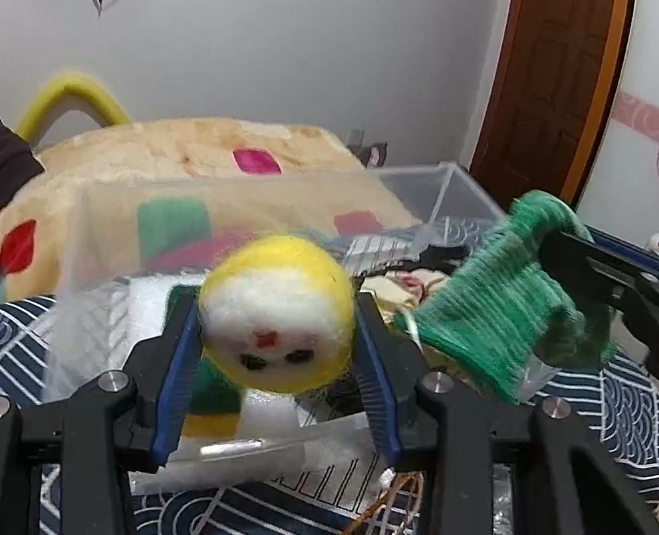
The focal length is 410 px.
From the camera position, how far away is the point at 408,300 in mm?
208

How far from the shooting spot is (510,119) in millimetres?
2003

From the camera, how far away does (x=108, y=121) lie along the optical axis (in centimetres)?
124.4

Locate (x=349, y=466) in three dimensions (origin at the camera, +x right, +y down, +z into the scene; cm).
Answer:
(1.3, 10.2, 19.2)

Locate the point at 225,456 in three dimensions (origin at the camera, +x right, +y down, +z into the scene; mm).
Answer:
(-32, 64, 121)

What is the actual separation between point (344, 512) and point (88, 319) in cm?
15.7

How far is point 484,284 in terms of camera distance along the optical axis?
0.478 ft

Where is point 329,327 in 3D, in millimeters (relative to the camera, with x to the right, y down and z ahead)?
(0, 15, 98)

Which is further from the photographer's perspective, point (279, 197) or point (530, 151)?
point (530, 151)

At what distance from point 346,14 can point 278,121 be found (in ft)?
1.80

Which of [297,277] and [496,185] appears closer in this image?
[297,277]

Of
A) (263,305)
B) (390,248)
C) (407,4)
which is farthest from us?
(407,4)

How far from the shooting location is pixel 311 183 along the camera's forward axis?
248 millimetres

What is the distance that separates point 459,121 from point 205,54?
1520 millimetres

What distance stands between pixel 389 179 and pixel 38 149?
57.54 inches

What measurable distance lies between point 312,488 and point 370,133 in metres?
1.91

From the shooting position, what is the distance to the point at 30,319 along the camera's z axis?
20.2cm

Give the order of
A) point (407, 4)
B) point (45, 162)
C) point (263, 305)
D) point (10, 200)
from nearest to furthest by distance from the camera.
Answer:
point (263, 305) → point (10, 200) → point (45, 162) → point (407, 4)

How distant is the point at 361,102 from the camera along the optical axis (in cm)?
178.2

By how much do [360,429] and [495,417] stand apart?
7.6 centimetres

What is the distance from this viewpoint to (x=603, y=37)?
1371 millimetres

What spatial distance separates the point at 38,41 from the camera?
0.94 m

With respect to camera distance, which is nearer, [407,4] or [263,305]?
[263,305]
